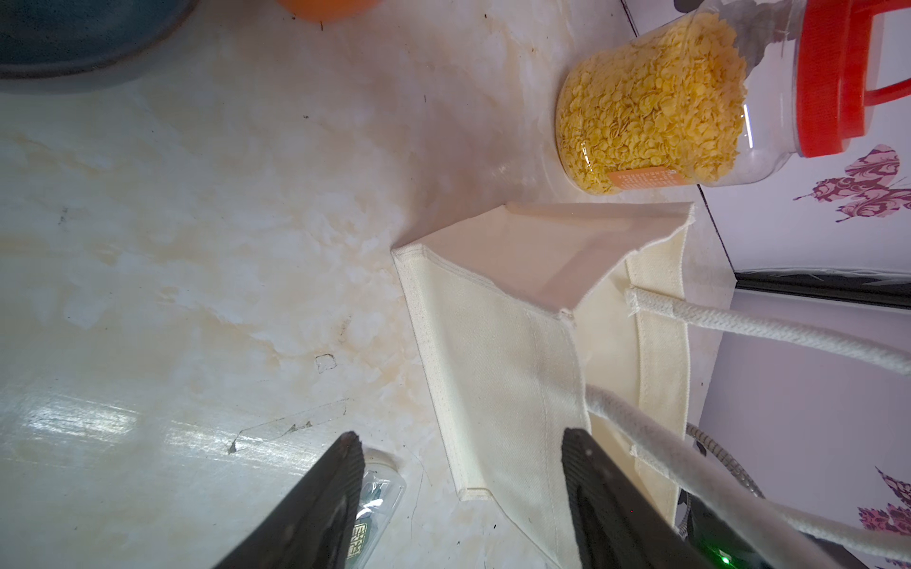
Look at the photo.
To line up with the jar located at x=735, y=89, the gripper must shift right.
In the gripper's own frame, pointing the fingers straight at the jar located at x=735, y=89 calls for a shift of 20 cm to the right and 10 cm up.
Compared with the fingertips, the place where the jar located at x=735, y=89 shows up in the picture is higher.
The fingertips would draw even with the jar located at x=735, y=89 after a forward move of 19 cm.
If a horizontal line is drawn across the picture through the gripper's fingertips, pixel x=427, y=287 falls above it.
